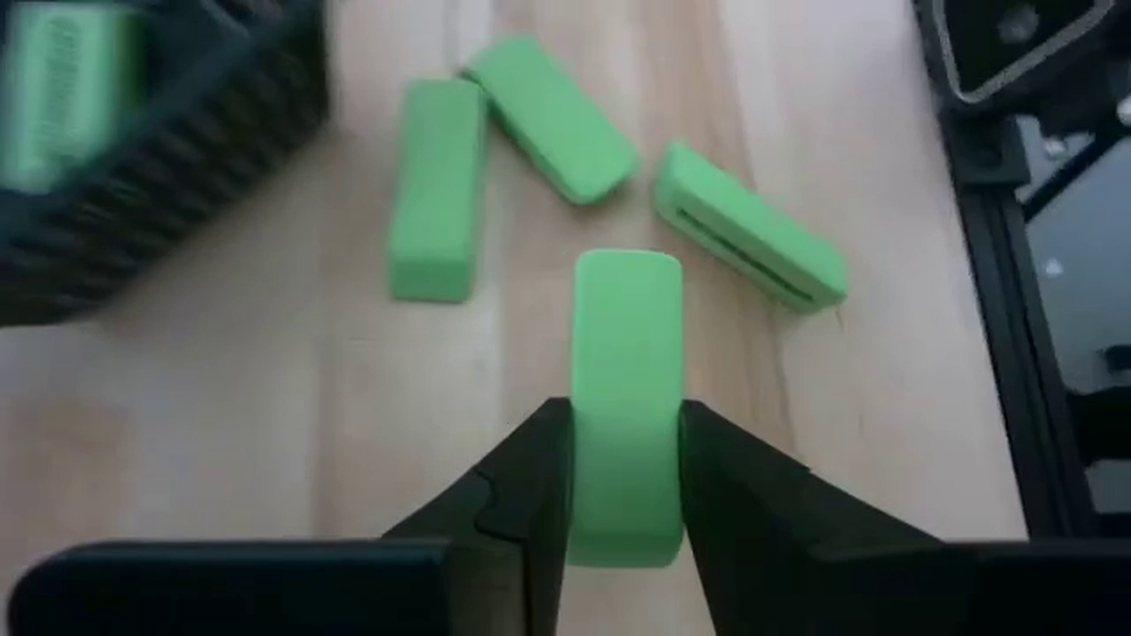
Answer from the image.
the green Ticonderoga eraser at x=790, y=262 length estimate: 6 cm.
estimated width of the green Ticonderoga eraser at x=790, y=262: 2 cm.
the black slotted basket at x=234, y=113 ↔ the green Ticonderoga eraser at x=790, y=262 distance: 13 cm.
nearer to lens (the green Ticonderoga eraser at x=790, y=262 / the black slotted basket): The black slotted basket.
